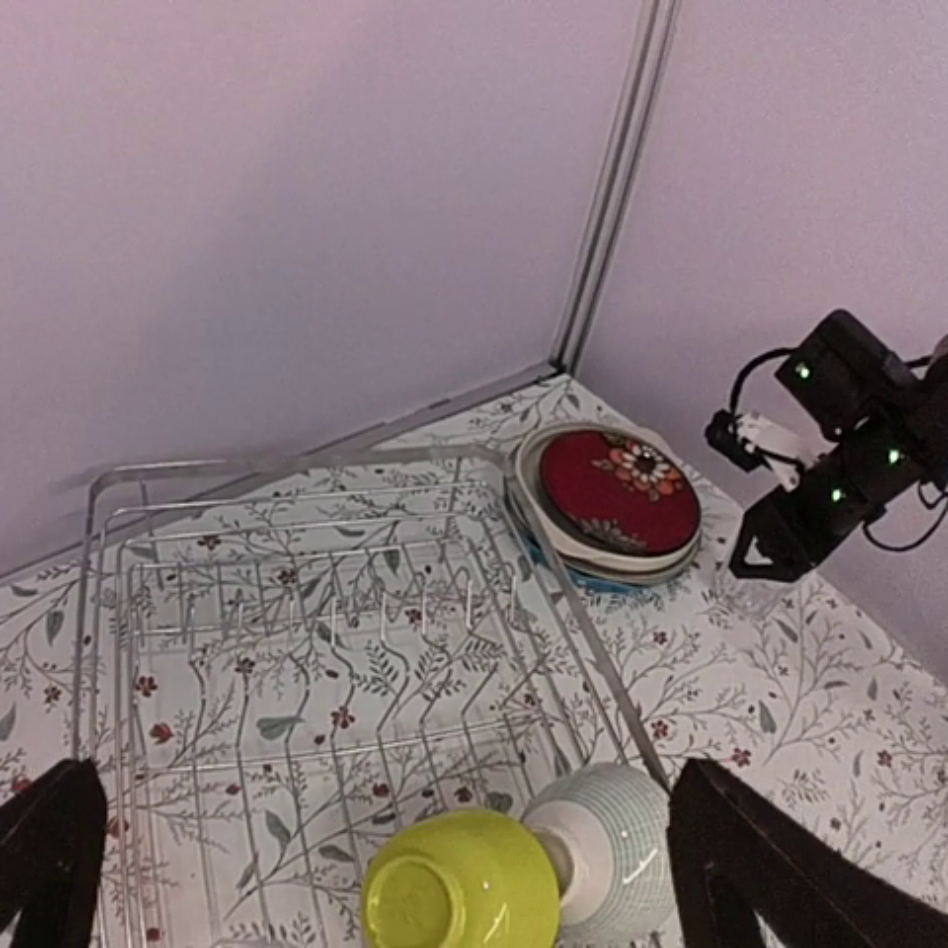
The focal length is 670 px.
Horizontally speaking, is the yellow-green bowl at (463, 879) right of the tool tip?
yes
How far does the hand have to reach forward to get level with the yellow-green bowl at (463, 879)? Tell me briefly.
About 104 mm.
How far should the fingers shift up or down, in the wrist frame, to be in line with the yellow-green bowl at (463, 879)? Answer in a sentence.
That's 211 mm down, gripper frame.
